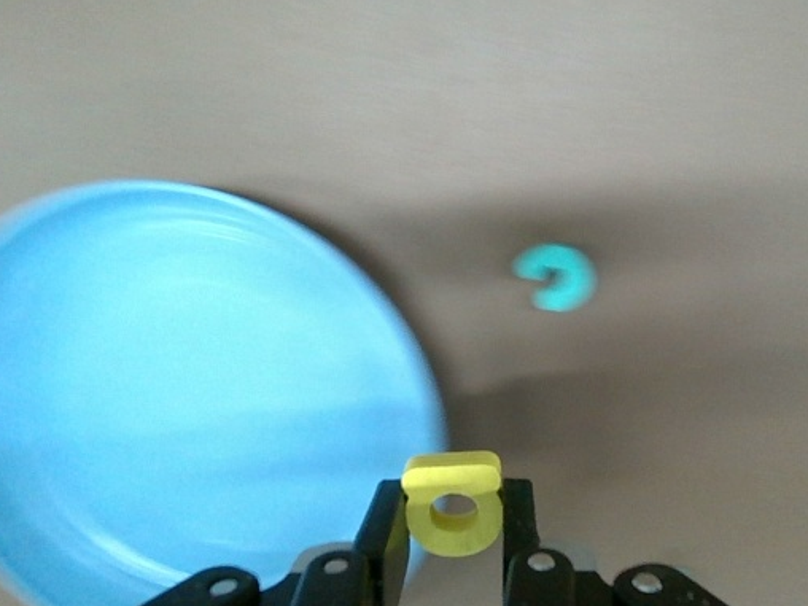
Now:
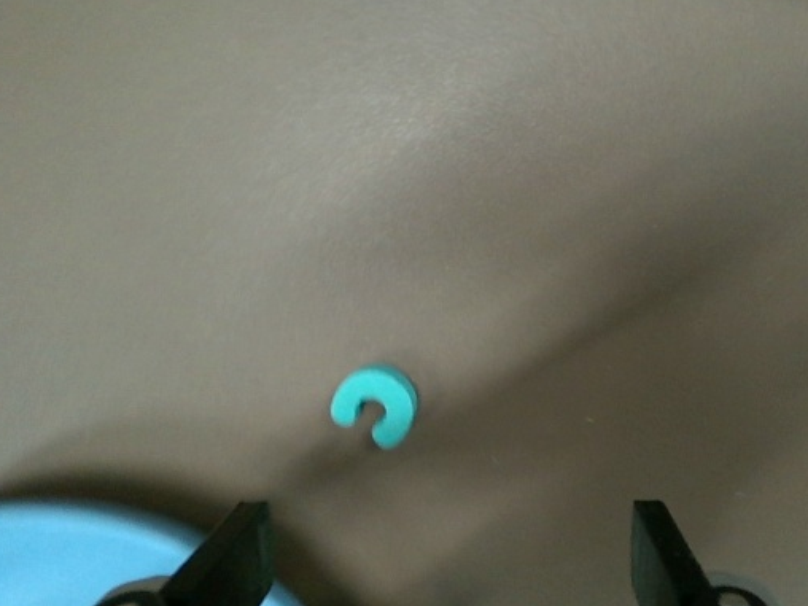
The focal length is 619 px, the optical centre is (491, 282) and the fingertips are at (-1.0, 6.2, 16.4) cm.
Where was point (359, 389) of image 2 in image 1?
[553, 259]
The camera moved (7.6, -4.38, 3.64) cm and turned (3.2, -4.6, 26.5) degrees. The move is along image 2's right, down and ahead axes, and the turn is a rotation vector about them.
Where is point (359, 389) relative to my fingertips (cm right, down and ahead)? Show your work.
Same point in image 1: (553, 259)
Lens distortion: small
Without the rotation = (553, 259) rotated by (-3.2, 4.6, -26.5) degrees = (593, 255)
Disparity in x = 593 - 359 = 234 px
Pixels from centre = 593 - 491 = 102 px
Depth = (focal length · move right - pixels from centre · move ahead) / disparity = (619 · 7.6 - 102 · 3.64) / 234 = (4704.4 - 371.28) / 234 = 4333.12 / 234 = 18.5 cm
Right of the camera = (x - centre x) · depth / focal length = (359 - 491) · 18.5 / 619 = -3.9 cm
Down from the camera = (y - centre y) · depth / focal length = (389 - 282) · 18.5 / 619 = 3.2 cm
Offset = (right, down, depth) - fingertips = (-3.9, 3.2, 18.5) - (-1.0, 6.2, 16.4) = (-2.9, -3.0, 2.1) cm
Between the fingers? no
